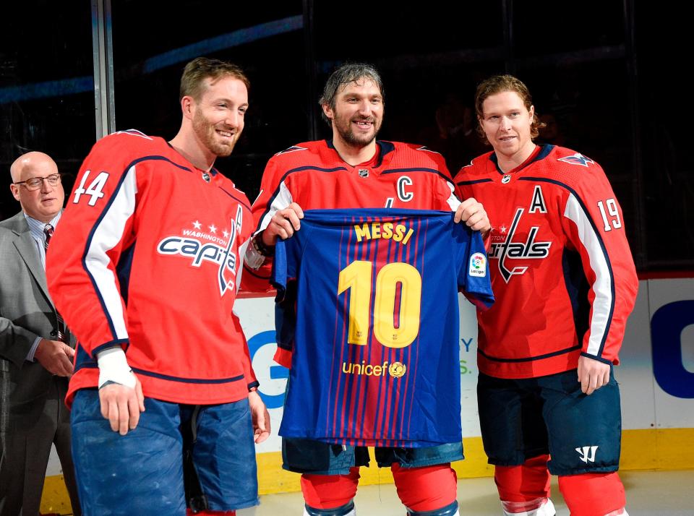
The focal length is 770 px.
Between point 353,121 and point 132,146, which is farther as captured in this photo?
point 353,121

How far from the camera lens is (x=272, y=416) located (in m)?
3.90

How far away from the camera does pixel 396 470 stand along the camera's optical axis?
2305 millimetres

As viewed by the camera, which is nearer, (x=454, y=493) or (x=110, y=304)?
(x=110, y=304)

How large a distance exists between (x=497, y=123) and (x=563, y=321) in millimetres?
660

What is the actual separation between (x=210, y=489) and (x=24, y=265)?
146cm

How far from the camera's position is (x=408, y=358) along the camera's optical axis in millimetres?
2219

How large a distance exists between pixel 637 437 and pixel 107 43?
11.4ft

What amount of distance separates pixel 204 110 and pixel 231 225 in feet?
0.99

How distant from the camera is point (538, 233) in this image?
239cm

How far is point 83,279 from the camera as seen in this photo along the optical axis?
1691mm

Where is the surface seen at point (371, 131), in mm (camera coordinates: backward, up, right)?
(-2350, 388, 76)

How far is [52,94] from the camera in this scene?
4258 mm

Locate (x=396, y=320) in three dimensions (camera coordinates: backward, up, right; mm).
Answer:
(-2225, -181, 143)

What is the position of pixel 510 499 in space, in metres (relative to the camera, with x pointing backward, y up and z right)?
(-2.50, -0.79, 0.53)

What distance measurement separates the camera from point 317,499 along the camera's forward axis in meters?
2.29

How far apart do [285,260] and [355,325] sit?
276 millimetres

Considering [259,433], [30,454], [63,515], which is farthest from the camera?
[63,515]

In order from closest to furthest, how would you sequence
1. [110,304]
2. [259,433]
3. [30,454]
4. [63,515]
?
[110,304] → [259,433] → [30,454] → [63,515]

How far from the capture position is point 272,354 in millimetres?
3859

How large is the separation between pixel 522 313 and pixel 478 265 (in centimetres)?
26

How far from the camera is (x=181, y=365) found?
5.95 feet

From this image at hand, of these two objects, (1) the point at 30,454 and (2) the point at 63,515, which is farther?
(2) the point at 63,515
